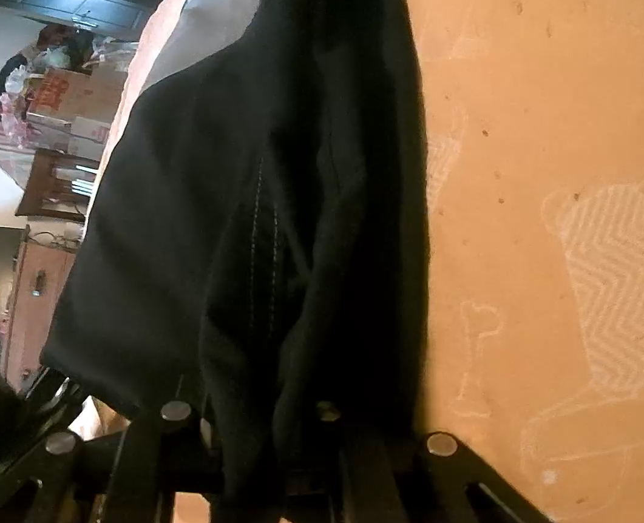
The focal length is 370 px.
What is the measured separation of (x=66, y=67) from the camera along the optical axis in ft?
5.17

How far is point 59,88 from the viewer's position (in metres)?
1.48

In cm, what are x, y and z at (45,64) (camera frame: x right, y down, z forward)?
(-154.1, -116.2, 149.1)

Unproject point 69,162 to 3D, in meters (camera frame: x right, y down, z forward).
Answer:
(-1.346, -0.540, 1.638)

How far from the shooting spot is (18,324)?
1164 millimetres

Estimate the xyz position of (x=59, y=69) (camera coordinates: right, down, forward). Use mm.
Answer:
(-1430, -1101, 1514)

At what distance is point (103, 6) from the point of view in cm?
179.4

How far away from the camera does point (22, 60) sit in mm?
1409

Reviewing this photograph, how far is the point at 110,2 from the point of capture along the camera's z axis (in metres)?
1.85

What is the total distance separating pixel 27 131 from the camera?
1.43 meters

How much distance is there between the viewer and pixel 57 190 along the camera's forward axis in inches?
64.42

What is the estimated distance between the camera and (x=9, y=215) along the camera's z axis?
4.945 feet
